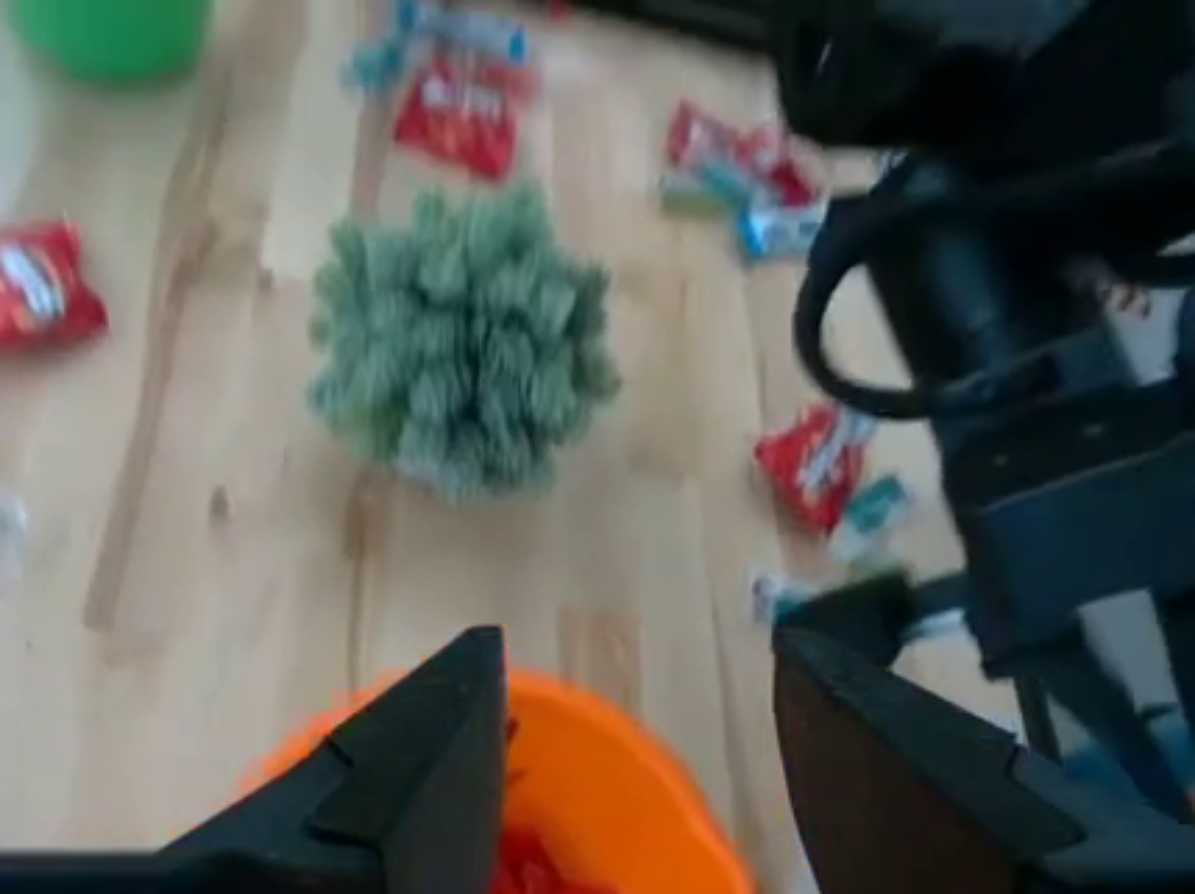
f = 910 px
I need the width of the spiky green plant. [cm] Answer: ~12.5 centimeters.
Of the two, the red candy packet at pixel column 811, row 455 and the orange bowl, which one is farther back? Answer: The red candy packet.
